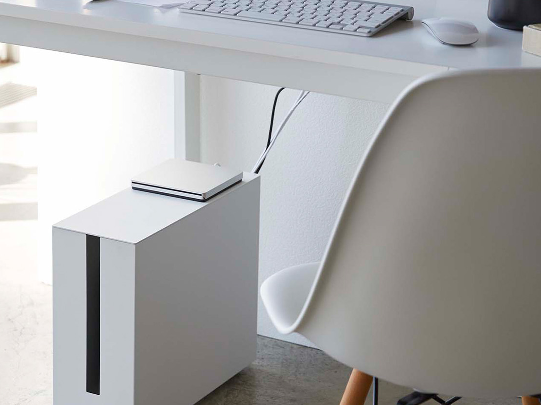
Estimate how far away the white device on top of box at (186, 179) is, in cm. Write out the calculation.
Edges: (131, 186), (243, 175)
Real size ≈ 18.5 cm
Apparent size = √((243 − 131)² + (186 − 175)²) = 113 px
Focal length ≈ 2100 px
Distance from the camera = focal length × real size ÷ apparent size = 2100 × 18.5 ÷ 113 = 343.8 cm
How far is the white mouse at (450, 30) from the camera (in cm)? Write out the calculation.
Edges: (423, 26), (479, 33)
Real size ≈ 7.5 cm
Apparent size = √((479 − 423)² + (33 − 26)²) = 56 px
Distance from the camera = focal length × real size ÷ apparent size = 2100 × 7.5 ÷ 56 = 281.2 cm
